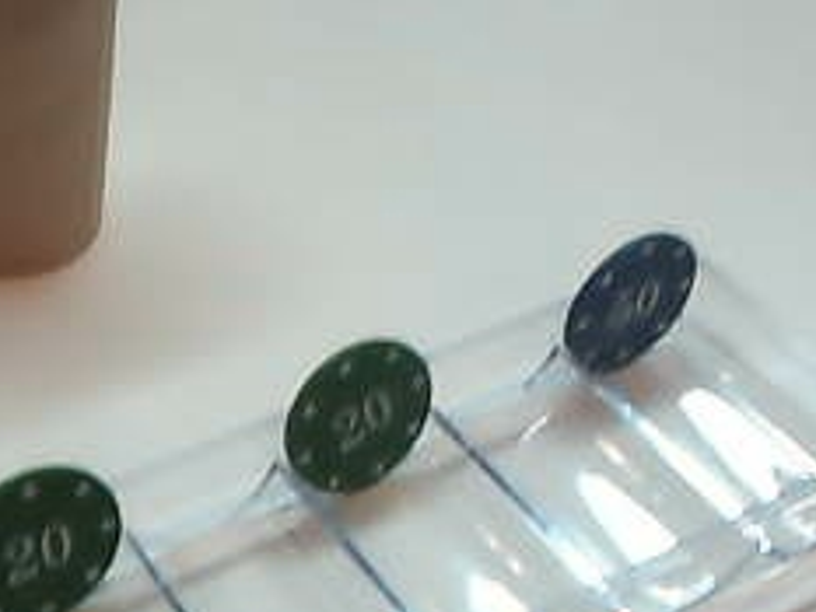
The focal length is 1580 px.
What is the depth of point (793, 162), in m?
0.467
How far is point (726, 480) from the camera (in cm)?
37.5
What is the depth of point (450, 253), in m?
0.432
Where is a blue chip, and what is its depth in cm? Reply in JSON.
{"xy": [635, 299], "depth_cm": 39.0}
